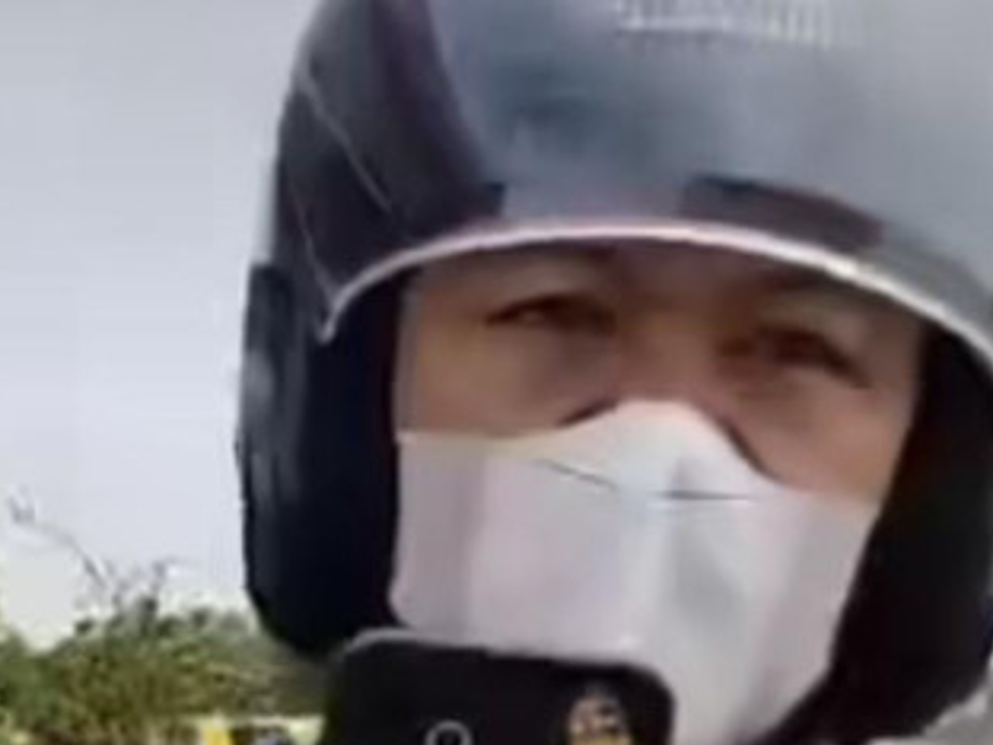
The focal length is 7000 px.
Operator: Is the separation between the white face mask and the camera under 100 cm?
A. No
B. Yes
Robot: A. No
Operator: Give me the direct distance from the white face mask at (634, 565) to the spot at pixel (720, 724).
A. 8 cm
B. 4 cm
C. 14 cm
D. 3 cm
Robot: A. 8 cm
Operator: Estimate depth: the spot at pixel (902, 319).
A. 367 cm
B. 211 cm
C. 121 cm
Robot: B. 211 cm
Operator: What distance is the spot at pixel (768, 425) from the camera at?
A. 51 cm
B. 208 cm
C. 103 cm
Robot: B. 208 cm
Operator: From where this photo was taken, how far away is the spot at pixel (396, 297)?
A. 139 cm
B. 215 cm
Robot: B. 215 cm
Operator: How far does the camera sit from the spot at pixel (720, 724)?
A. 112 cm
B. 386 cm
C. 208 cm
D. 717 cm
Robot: C. 208 cm
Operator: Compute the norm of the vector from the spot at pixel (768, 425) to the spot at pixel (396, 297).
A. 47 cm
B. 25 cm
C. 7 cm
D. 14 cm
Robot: D. 14 cm
